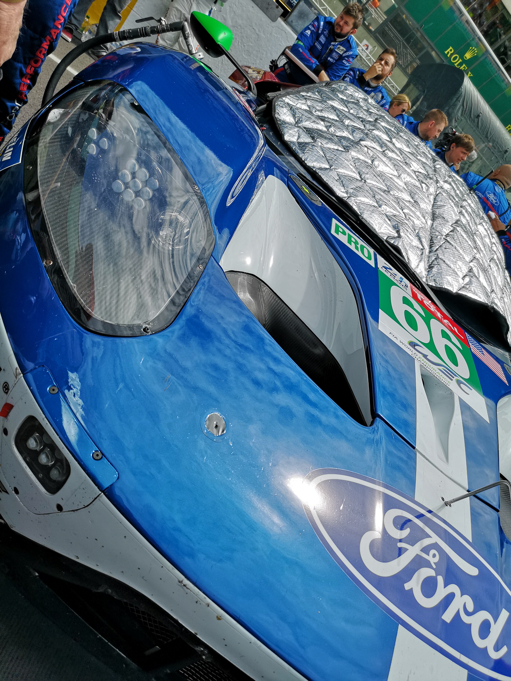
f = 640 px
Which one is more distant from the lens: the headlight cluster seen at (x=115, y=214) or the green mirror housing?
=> The green mirror housing
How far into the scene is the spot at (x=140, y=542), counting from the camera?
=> 146 cm
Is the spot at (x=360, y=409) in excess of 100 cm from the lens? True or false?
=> True
